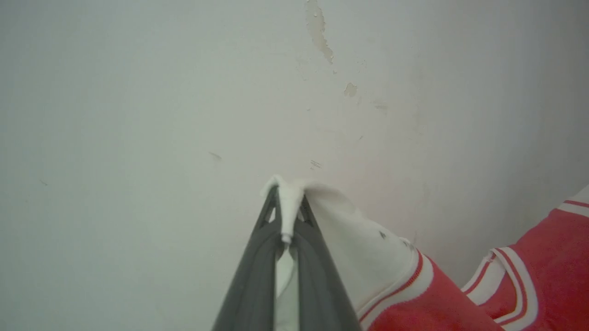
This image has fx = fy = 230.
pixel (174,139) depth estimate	10.5 in
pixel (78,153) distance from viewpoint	10.2 in
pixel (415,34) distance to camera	11.0 in
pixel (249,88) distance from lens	10.7 in
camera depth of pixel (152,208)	11.0 in
